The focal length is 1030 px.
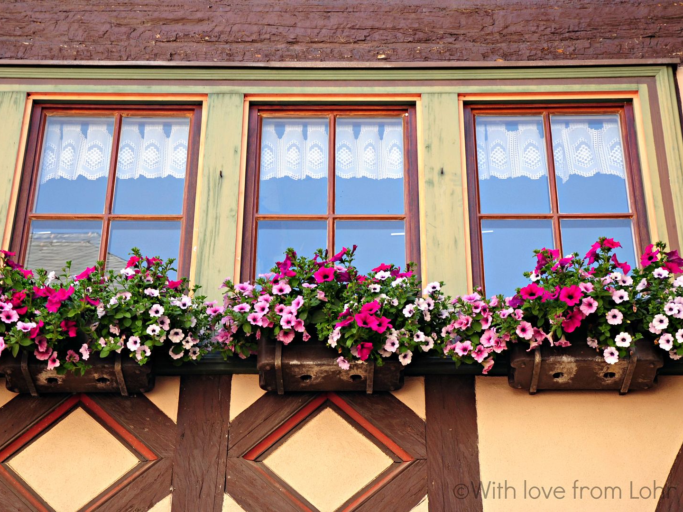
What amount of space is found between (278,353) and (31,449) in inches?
44.7

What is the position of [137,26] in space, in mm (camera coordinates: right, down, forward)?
(-1080, -1213, 5438)

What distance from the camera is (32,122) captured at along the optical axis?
17.1 feet

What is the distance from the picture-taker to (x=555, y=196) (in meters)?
5.07

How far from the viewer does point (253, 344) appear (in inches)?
170

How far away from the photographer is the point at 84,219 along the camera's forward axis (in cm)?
503

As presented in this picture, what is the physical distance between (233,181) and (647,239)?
199 cm

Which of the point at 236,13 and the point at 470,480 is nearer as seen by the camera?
the point at 470,480

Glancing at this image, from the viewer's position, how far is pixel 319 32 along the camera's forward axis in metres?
5.42

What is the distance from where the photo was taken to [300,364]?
425cm

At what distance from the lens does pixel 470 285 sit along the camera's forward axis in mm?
4707

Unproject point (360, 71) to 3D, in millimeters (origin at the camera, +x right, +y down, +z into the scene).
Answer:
(96, -950, 5294)

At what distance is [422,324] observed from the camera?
14.2ft

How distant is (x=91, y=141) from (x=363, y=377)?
199 cm

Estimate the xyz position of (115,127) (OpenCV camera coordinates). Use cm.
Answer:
(-115, -66, 525)

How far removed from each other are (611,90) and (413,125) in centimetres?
102

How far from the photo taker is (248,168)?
5103 mm

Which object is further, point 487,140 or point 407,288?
point 487,140

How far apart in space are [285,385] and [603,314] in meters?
1.35

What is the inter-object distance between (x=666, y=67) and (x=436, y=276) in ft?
5.65

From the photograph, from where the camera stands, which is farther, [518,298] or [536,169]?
[536,169]
